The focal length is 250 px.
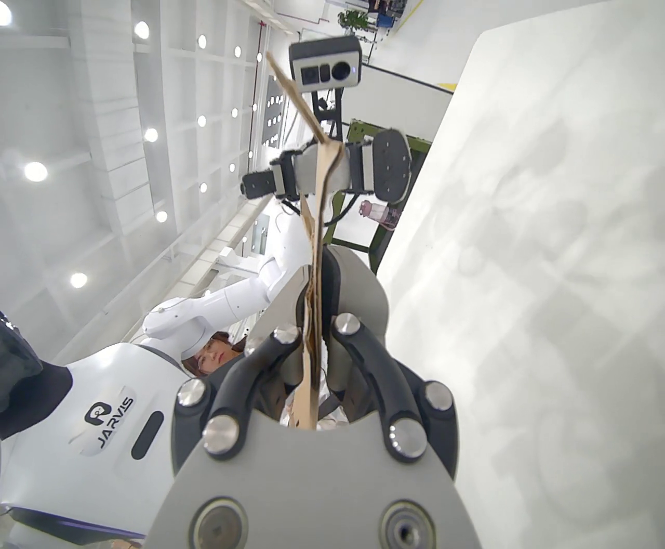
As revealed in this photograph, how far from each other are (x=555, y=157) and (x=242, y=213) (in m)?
7.05

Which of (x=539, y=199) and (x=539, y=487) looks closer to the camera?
(x=539, y=487)

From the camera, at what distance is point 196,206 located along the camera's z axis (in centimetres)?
564.9

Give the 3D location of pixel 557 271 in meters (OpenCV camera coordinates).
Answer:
(0.201, 0.011, 0.205)

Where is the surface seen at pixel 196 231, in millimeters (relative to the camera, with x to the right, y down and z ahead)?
(-3128, -674, 5817)

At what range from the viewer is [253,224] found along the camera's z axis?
6593 millimetres

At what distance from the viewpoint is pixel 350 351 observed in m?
0.08

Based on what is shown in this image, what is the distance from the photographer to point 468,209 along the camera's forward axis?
35.8 cm

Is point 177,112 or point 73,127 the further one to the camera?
point 177,112

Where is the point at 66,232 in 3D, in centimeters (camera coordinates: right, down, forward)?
(-395.9, -40.5, 347.5)

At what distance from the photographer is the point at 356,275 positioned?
0.11 m

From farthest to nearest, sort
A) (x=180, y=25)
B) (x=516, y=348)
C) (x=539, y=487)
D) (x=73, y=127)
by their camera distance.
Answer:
(x=180, y=25)
(x=73, y=127)
(x=516, y=348)
(x=539, y=487)

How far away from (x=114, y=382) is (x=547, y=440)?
0.56m

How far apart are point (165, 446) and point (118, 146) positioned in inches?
203.27

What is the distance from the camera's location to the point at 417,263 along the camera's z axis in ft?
1.60

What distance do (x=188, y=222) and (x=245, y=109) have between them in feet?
10.99

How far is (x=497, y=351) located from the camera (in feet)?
0.83

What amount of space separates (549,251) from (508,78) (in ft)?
0.86

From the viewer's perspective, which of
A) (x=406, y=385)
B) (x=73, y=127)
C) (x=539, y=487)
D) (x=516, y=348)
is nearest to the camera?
(x=406, y=385)

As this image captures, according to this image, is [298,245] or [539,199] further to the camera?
[298,245]

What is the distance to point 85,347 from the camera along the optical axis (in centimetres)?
379.1

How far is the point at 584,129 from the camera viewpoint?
0.651 feet

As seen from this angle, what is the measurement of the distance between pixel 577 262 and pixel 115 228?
18.357 feet
